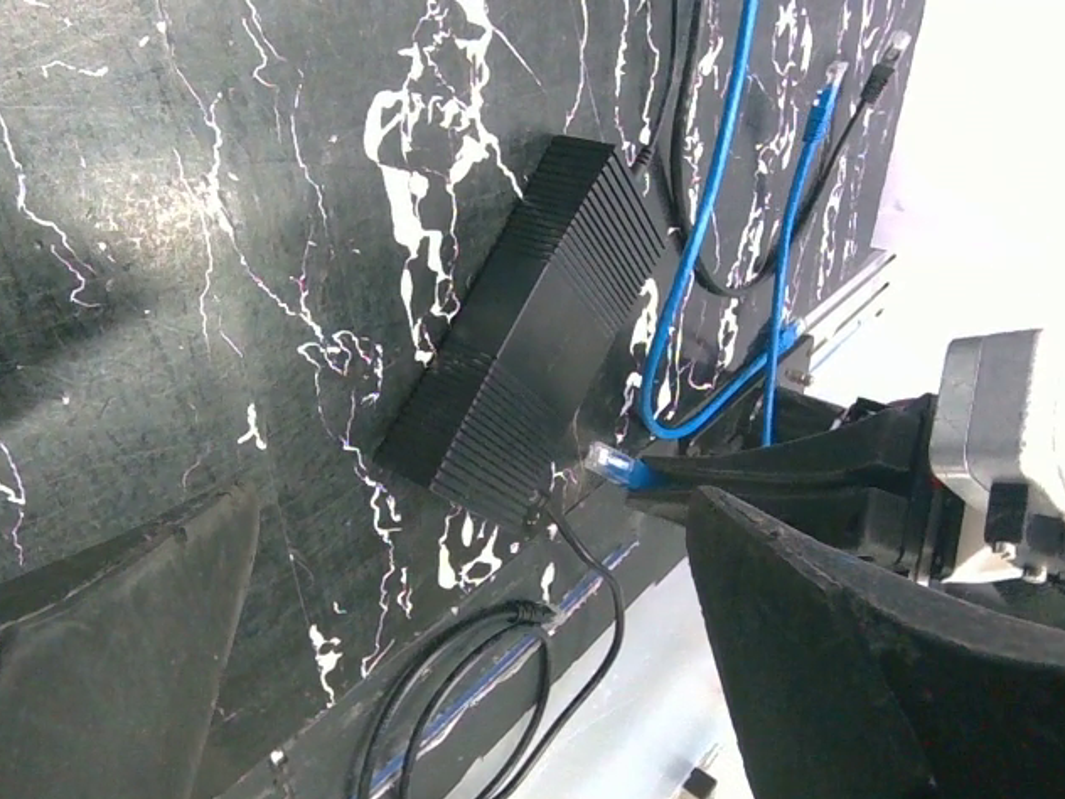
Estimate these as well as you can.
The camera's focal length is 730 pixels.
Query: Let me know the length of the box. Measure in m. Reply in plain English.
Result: around 0.137 m
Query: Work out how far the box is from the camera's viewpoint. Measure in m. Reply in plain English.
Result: 0.263 m, roughly.
